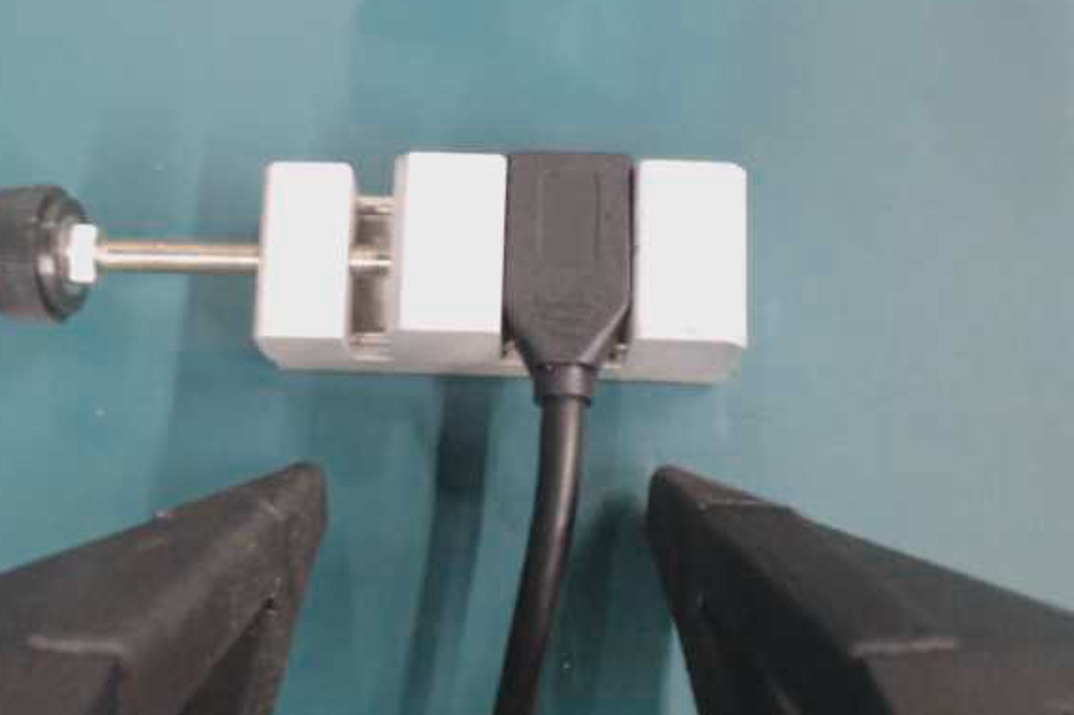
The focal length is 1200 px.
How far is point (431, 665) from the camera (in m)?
0.159
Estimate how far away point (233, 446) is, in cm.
16.6
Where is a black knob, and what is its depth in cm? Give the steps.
Location: (27, 223)
Edge pixels: (34, 185), (34, 319)
Span in pixels = 319 - 185 = 134 px
Actual span ~ 1.7 cm
Depth = focal length * actual span / span in pixels = 1200 * 1.7 / 134 = 15.2 cm
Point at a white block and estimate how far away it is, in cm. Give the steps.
Location: (689, 204)
Edge pixels: (678, 379), (691, 161)
Span in pixels = sqrt((691 - 678)**2 + (379 - 161)**2) = 218 px
Actual span ~ 2.8 cm
Depth = focal length * actual span / span in pixels = 1200 * 2.8 / 218 = 15.4 cm
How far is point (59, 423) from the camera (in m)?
0.167
